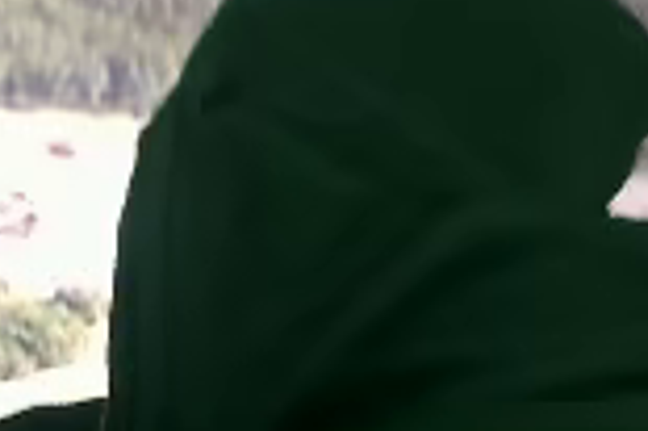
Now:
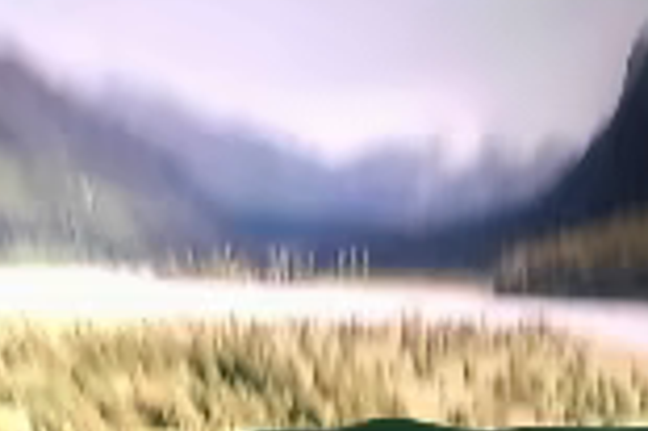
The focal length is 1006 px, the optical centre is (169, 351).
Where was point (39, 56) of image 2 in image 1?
out of view
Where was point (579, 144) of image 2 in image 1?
out of view
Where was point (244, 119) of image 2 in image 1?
out of view
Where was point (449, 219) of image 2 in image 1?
out of view
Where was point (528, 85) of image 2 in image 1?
out of view
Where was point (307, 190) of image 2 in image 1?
out of view
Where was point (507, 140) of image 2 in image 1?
out of view
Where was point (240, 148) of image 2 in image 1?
out of view
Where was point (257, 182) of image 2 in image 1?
out of view
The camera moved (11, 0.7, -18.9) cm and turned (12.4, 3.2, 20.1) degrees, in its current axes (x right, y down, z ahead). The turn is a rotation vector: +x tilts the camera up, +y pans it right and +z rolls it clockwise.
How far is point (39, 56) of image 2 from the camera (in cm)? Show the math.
Same point in image 1: out of view, so can't triangulate
Estimated depth ≈ 65.6 cm
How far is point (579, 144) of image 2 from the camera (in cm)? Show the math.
Same point in image 1: out of view, so can't triangulate
Estimated depth ≈ 76.5 cm
